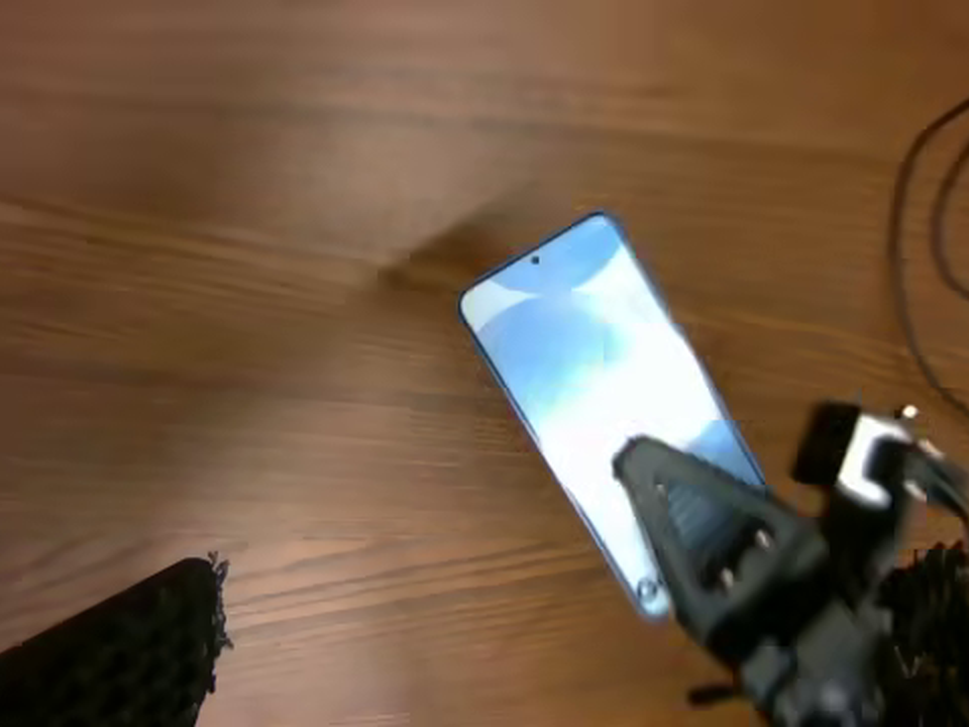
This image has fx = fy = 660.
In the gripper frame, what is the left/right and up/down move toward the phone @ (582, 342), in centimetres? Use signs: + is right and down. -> [1.7, 3.4]
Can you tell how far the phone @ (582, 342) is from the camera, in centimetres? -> 25.9
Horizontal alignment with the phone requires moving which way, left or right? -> right
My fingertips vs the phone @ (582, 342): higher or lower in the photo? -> lower
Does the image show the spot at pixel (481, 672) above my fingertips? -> no
